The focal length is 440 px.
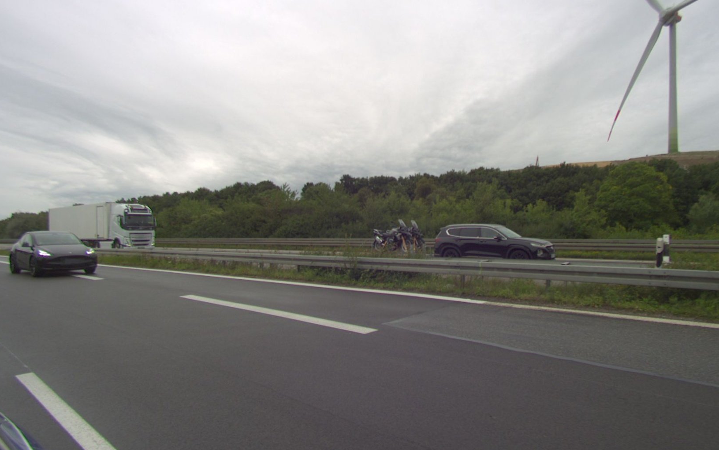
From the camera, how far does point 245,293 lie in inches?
424

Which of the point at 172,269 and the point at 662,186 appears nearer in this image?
the point at 172,269

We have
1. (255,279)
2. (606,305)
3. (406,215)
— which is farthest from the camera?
(406,215)

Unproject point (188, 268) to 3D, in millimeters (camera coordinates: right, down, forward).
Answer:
(-6690, 1673, 17507)

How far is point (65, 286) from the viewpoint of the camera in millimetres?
13420

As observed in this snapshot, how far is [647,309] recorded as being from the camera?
727 cm

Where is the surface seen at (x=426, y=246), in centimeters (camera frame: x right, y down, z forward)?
(185, 59, 1208)

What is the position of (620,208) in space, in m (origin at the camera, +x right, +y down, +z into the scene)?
(32.43, -1.92, 53.53)

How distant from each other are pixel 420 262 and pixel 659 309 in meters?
4.94

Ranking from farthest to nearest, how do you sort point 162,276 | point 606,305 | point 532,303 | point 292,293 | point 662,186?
1. point 662,186
2. point 162,276
3. point 292,293
4. point 532,303
5. point 606,305

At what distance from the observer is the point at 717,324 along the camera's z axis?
6.18 m

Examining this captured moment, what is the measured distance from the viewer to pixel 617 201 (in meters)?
54.9

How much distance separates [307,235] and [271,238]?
16.6 feet

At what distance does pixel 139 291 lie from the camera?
11.7 m

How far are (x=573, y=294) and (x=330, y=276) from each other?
6.52 metres

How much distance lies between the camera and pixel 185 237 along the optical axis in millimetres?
50633

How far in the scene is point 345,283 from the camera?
38.9 ft

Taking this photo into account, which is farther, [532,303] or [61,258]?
[61,258]

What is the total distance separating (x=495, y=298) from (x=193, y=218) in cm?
5306

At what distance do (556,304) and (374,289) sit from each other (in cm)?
442

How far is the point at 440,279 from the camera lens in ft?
36.1

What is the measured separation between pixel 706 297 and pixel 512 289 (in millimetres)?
3349

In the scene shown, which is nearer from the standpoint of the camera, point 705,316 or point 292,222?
point 705,316
